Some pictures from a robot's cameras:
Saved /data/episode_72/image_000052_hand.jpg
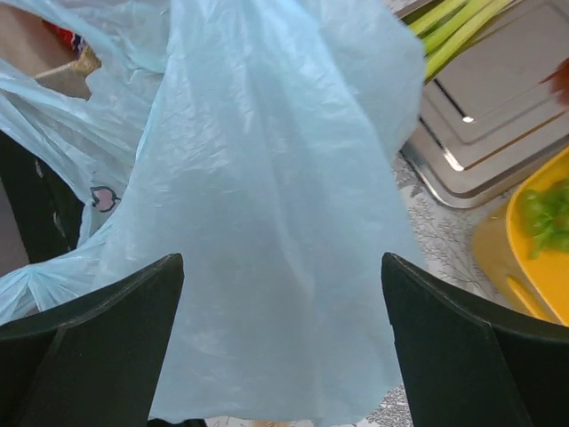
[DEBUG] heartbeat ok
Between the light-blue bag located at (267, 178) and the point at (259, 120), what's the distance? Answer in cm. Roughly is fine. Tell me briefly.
Just about 3 centimeters.
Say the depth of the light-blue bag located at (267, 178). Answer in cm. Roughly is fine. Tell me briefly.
Close to 18 centimeters.
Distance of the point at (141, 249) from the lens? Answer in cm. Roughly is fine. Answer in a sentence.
The camera is 17 centimeters from the point at (141, 249).
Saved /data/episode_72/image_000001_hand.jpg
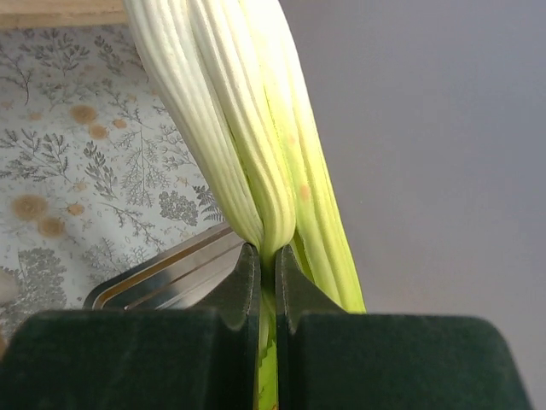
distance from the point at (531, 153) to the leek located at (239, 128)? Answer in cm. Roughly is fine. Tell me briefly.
Looks like 37 centimeters.
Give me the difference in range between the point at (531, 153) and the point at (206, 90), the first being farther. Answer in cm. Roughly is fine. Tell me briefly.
About 23 centimeters.
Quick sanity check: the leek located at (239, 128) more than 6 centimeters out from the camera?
Yes
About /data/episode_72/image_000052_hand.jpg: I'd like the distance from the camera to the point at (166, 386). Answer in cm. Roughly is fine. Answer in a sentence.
The camera is 20 centimeters from the point at (166, 386).
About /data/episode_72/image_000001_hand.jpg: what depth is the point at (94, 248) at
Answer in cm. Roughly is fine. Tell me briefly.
46 centimeters from the camera.
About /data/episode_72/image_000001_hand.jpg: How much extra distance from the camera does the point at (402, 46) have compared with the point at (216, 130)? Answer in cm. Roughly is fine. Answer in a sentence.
The point at (402, 46) sits 28 centimeters further back.
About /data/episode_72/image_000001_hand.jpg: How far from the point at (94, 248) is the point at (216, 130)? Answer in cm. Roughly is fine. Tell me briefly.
About 41 centimeters, straight-line.
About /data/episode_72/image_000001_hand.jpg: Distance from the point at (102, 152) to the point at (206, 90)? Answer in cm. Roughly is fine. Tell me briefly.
About 48 centimeters, straight-line.
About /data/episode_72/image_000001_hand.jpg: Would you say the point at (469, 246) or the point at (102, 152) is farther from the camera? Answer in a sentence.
The point at (102, 152) sits farther back.
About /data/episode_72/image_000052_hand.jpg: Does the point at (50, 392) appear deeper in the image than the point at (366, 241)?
No
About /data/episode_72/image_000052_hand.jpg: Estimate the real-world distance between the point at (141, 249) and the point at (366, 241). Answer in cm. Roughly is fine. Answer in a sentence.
That's roughly 12 centimeters.
